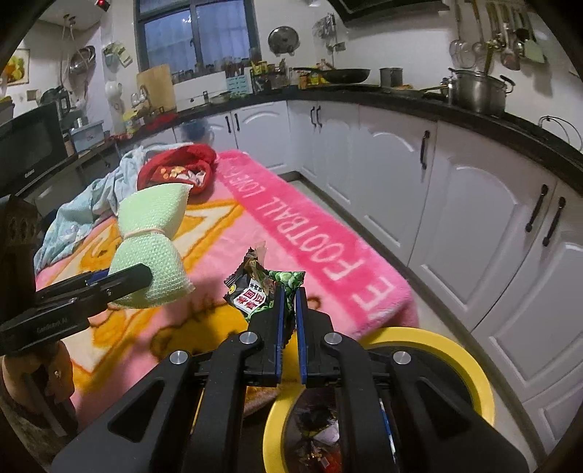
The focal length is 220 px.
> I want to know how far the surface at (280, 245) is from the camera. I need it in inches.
Approximately 12.9 inches.
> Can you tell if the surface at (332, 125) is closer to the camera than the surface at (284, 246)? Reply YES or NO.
NO.
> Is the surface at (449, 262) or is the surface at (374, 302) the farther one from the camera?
The surface at (449, 262) is farther.
